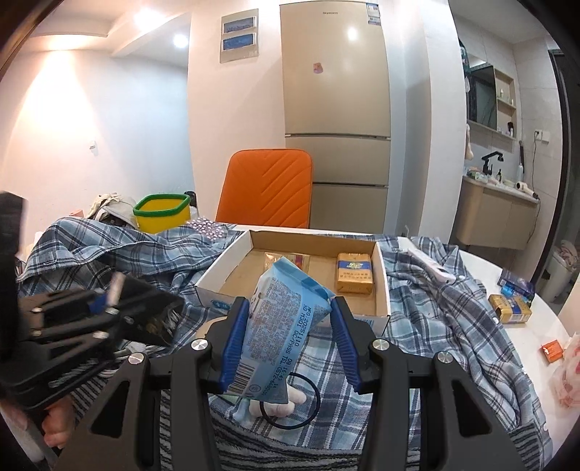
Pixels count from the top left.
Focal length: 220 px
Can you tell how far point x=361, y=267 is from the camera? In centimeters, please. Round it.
33 cm or so.
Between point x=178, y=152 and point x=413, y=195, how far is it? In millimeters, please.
My estimate is 3175 mm.
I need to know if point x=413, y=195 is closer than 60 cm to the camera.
No.
